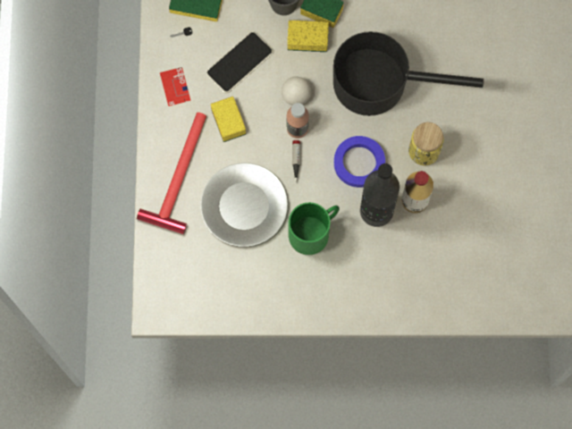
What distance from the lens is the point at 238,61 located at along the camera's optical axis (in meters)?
3.36

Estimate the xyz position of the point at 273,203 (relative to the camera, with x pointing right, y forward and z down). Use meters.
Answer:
(-0.029, 3.267, -0.025)

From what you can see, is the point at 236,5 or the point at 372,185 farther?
the point at 236,5

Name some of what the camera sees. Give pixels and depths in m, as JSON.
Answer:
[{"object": "bottle", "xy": [298, 121], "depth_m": 3.222}, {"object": "hammer", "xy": [175, 183], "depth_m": 3.261}]

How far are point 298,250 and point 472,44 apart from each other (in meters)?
0.64

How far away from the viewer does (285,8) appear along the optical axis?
3335 mm

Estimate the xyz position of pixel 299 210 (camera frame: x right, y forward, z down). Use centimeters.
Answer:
(3.0, 319.1, -0.9)

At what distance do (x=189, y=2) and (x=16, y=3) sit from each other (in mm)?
615

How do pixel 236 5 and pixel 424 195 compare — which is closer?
pixel 424 195

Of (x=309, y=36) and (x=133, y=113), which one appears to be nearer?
(x=309, y=36)

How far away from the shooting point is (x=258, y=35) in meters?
3.38

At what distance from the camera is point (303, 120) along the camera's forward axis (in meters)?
3.23

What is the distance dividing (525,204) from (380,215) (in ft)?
1.14

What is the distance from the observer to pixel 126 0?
4099mm

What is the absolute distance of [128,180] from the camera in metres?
3.96

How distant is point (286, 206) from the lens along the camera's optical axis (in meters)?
3.26

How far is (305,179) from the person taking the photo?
129.54 inches

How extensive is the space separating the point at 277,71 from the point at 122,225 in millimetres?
785
